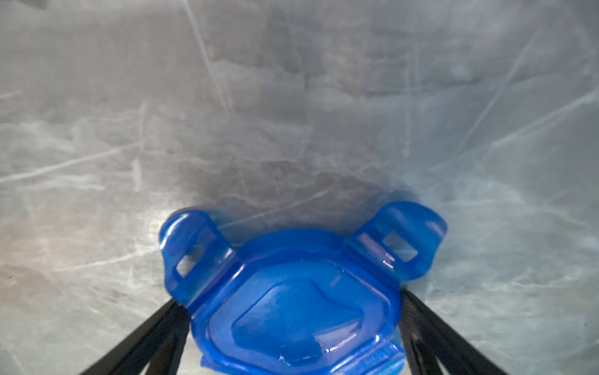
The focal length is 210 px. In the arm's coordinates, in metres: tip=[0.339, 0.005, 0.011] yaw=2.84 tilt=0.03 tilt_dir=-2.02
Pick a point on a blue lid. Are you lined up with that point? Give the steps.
Blue lid: pixel (292, 303)
Where the gripper would land: (294, 302)
Gap right in the image ~ -0.001 m
Gap up in the image ~ 0.009 m
Image right, in the arm's axes = (cos(yaw), sin(yaw)) = (cos(2.84), sin(2.84)) = (-0.955, 0.297)
Image up, in the arm's axes = (-sin(yaw), cos(yaw)) = (-0.297, -0.955)
Move = gap right * image right + gap up * image up = -0.001 * (-0.955, 0.297) + 0.009 * (-0.297, -0.955) = (-0.002, -0.009) m
New position = tip + move = (0.339, 0.005) + (-0.002, -0.009) = (0.337, -0.004) m
Distance to move = sqrt((-0.002)**2 + (-0.009)**2) = 0.009 m
Lined up (within 0.02 m)? 0.009 < 0.02, so yes
